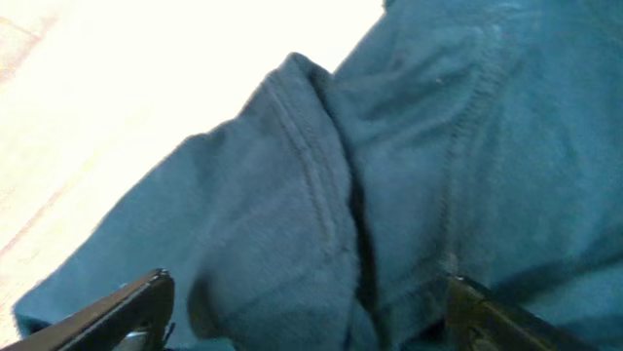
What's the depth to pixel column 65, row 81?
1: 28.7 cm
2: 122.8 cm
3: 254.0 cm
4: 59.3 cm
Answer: 1
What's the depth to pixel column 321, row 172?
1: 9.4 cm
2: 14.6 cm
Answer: 2
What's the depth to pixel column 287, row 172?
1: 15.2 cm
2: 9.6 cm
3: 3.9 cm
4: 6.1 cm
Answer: 1
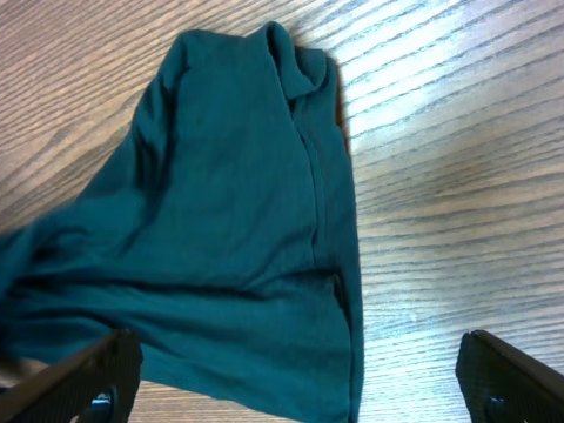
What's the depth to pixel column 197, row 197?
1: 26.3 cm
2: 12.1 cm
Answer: 1
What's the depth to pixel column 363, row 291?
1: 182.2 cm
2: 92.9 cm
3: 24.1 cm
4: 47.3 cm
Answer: 3
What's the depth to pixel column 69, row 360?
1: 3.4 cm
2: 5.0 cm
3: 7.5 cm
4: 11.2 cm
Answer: 3
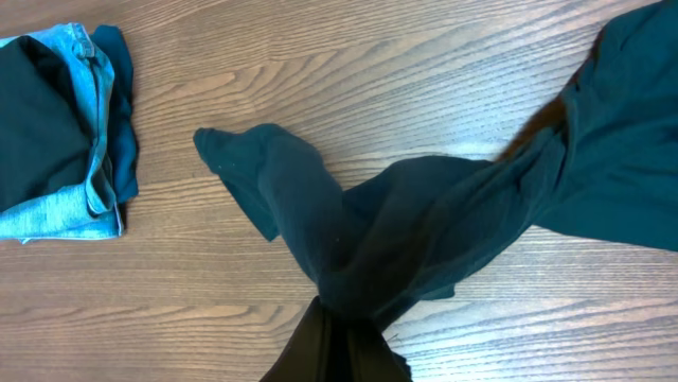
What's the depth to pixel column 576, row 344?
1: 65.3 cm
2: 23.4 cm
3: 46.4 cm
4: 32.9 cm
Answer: 4
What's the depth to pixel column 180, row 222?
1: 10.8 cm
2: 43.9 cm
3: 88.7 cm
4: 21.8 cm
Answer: 2
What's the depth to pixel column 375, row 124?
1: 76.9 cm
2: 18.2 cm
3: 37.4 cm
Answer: 3
